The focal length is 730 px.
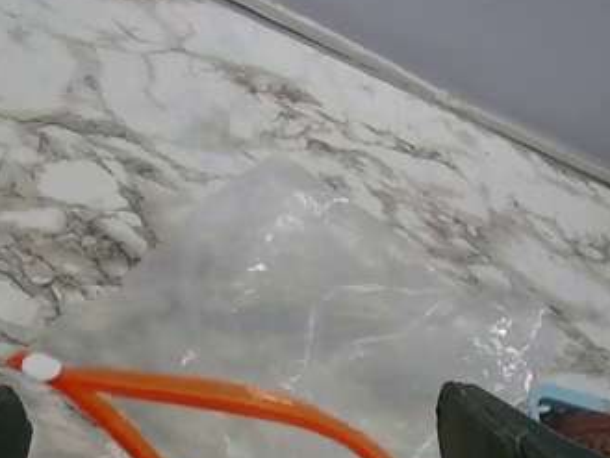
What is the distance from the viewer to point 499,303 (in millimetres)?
607

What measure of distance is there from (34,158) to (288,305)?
0.193m

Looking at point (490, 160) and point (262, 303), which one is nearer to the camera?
point (262, 303)

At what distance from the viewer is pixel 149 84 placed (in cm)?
55.7

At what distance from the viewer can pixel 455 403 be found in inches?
5.41

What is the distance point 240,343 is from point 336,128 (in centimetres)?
24.5

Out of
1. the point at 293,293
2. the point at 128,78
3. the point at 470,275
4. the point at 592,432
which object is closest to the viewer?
the point at 592,432

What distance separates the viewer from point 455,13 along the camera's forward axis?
70.7cm

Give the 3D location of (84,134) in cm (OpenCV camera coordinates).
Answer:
(-15.1, -6.4, 49.9)

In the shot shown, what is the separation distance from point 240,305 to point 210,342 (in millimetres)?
38

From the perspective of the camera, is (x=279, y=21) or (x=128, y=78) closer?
(x=128, y=78)

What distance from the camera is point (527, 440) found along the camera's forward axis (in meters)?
0.107

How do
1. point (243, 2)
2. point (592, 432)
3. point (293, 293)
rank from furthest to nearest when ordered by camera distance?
point (243, 2) → point (293, 293) → point (592, 432)

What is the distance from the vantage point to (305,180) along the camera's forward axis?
57.8 cm

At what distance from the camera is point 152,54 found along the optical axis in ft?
1.898

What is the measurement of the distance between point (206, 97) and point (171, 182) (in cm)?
9.9

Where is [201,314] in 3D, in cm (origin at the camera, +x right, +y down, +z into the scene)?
(-6.7, 5.5, 46.0)

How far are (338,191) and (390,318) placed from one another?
0.375 feet

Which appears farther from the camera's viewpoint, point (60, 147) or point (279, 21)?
point (279, 21)

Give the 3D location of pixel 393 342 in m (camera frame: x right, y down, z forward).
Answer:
(0.064, 0.082, 0.526)

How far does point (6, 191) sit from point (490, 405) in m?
0.386

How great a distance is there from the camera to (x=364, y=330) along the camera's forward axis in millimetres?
519

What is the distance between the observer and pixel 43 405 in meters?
0.377
